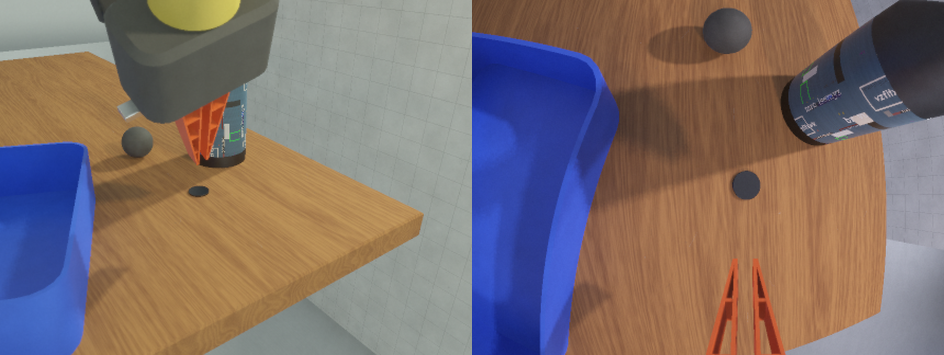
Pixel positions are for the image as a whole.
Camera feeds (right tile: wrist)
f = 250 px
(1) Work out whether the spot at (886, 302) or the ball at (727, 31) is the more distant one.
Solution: The spot at (886, 302)
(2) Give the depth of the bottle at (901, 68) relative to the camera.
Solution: About 81 mm
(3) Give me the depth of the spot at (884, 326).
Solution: About 949 mm
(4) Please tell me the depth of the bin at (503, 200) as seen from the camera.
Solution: About 157 mm
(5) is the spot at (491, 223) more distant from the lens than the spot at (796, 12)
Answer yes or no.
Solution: No
